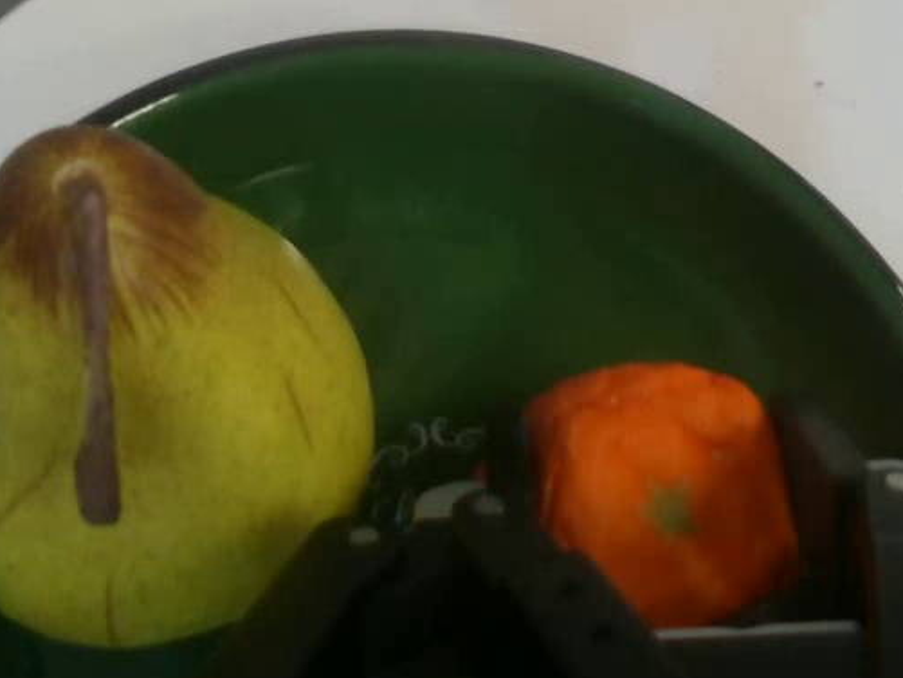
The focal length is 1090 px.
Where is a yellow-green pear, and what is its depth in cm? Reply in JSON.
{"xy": [148, 401], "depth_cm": 15.0}
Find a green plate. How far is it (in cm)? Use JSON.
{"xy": [597, 202], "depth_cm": 25.0}
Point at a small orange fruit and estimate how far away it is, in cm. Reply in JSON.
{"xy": [656, 511], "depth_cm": 16.1}
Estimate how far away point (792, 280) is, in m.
0.239
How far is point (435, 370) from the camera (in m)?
0.236
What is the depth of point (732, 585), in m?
0.158
